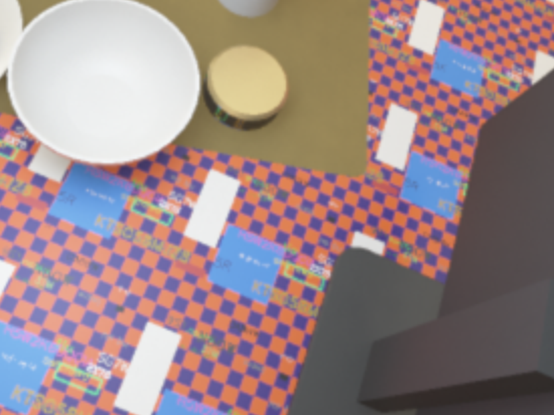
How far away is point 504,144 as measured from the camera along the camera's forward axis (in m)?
0.635

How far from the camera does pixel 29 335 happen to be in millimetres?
608

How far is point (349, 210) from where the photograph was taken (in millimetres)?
725

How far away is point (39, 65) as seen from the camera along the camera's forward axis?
0.652m

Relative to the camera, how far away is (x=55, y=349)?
61.1cm
